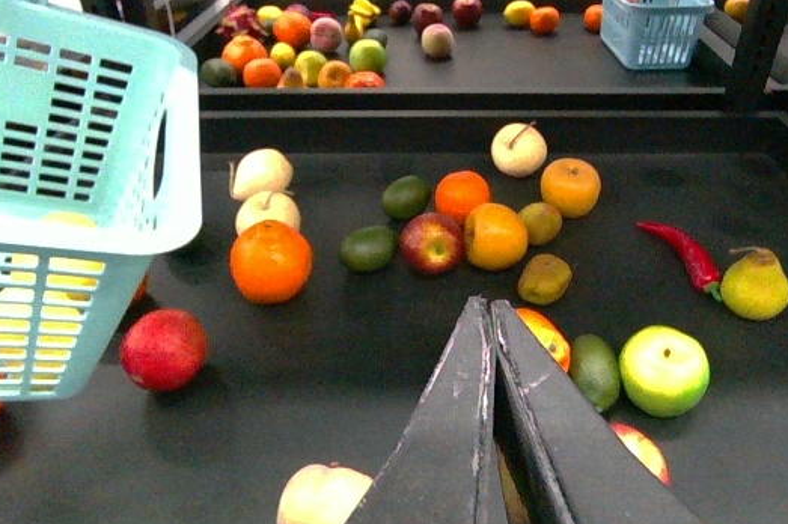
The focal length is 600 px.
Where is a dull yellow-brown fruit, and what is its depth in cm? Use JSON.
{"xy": [544, 279], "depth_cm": 70.7}
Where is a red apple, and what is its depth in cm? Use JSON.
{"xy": [431, 241], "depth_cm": 74.2}
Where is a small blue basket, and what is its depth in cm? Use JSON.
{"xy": [654, 20], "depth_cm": 133.8}
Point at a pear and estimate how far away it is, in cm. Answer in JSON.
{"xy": [754, 282], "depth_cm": 68.3}
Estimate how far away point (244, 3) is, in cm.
180.7
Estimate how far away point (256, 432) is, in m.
0.571
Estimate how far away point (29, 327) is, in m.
0.368
